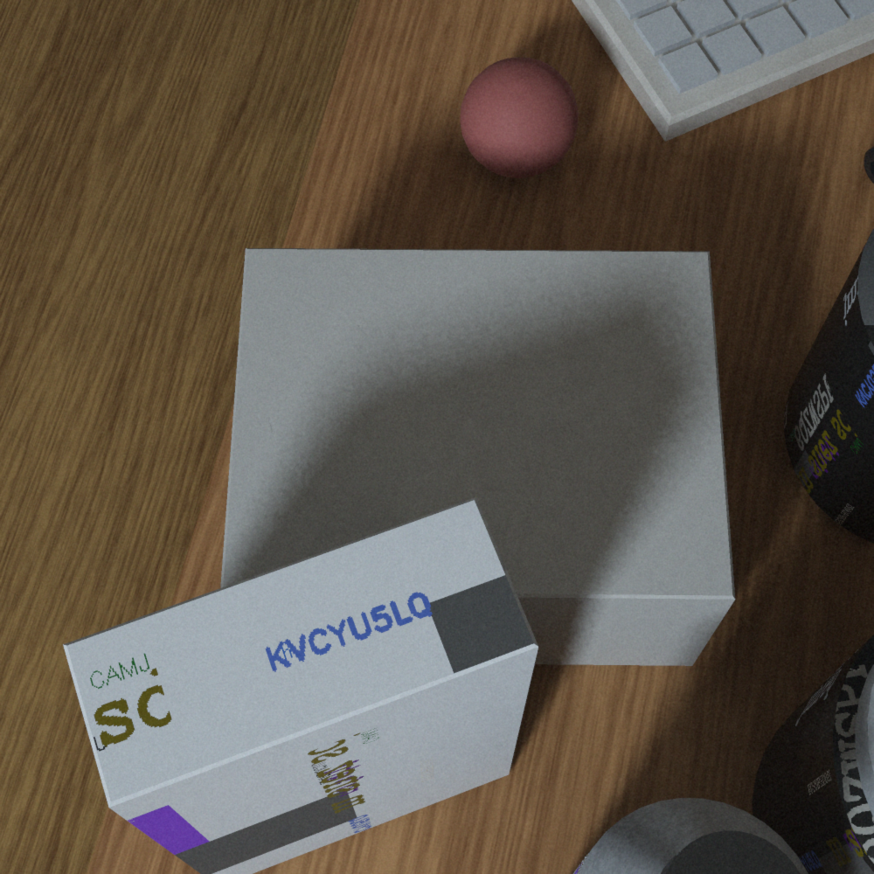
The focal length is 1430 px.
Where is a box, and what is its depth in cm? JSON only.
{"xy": [312, 695], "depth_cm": 30.0}
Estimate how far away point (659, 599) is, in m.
0.393
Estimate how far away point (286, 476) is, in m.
0.406
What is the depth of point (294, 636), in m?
0.305
